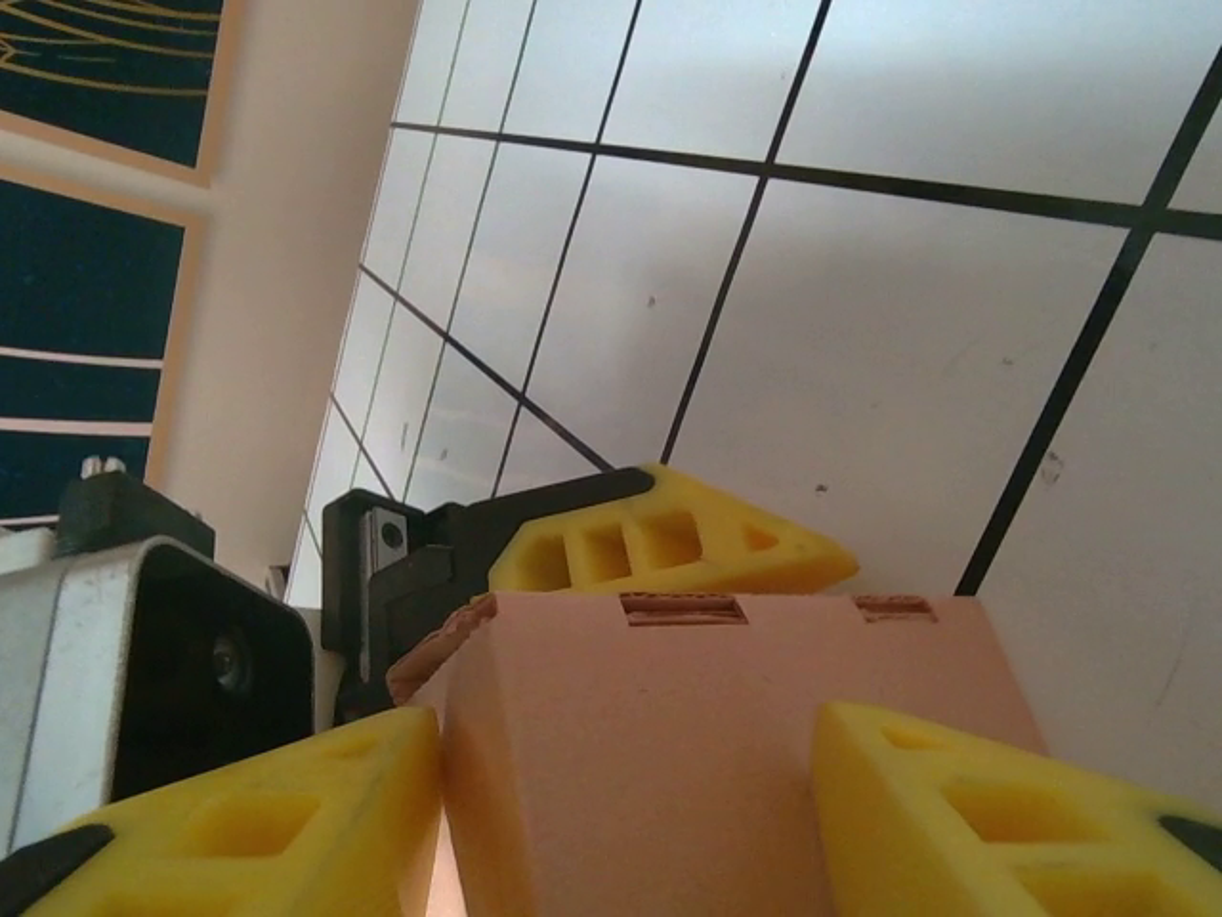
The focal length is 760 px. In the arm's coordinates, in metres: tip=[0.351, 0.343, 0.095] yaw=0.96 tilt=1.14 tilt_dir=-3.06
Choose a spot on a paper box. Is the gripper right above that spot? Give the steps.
Paper box: pixel (707, 765)
Going straight down, the gripper lands at: (627, 744)
Gap right in the image ≈ 0.008 m
Gap up in the image ≈ -0.002 m
Image right, in the arm's axes = (cos(yaw), sin(yaw)) = (cos(0.96), sin(0.96)) = (0.574, 0.819)
Image up, in the arm's axes = (-sin(yaw), cos(yaw)) = (-0.819, 0.574)
Move = gap right × image right + gap up × image up = 0.008 × (0.574, 0.819) + (-0.002) × (-0.819, 0.574) = (0.006, 0.005) m
Goal = tip + move = (0.351, 0.343) + (0.006, 0.005) = (0.357, 0.348) m
Distance to move = √(0.006² + 0.005²) = 0.008 m
Lined up (within 0.02 m)? 0.008 < 0.02, so yes
